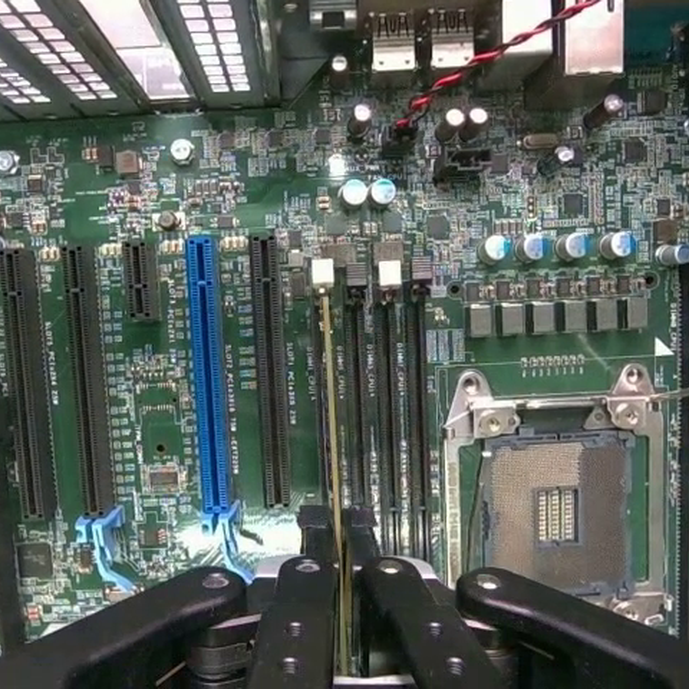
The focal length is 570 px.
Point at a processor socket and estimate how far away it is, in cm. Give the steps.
Location: (553, 510)
Edge pixels: (446, 496), (670, 490)
Apparent span = sqrt((670 - 446)^2 + (496 - 490)^2) = 224 px
Actual span ≈ 7.9 cm
Distance = focal length * actual span / apparent span = 570 * 7.9 / 224 = 20.1 cm
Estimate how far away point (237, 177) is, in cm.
18.8
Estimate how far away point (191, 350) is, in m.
0.191
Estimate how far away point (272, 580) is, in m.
0.107
